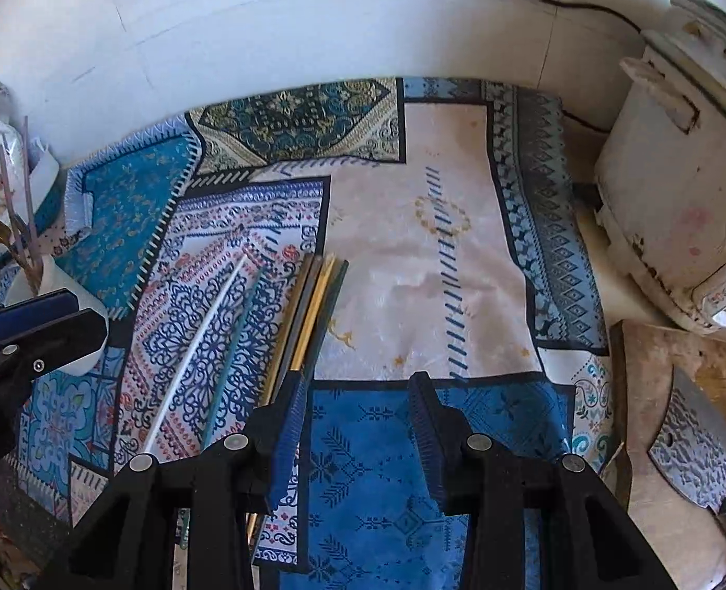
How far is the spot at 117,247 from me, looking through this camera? That's 28.2 cm.
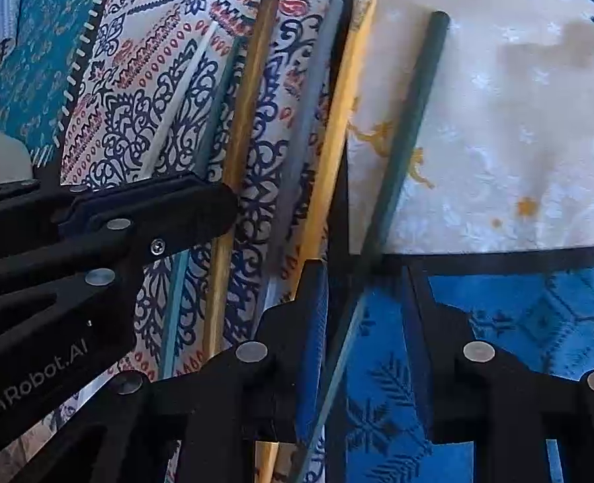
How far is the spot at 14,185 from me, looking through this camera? That's 12.7 cm.
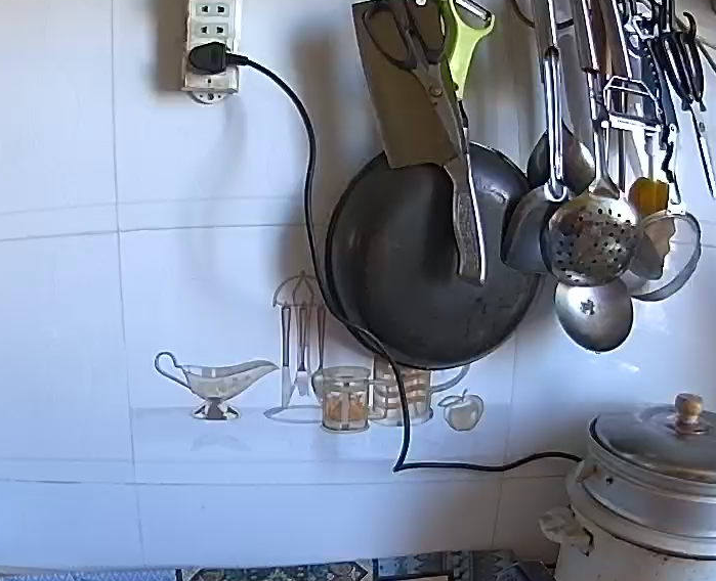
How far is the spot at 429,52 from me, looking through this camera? That's 56.9 cm.
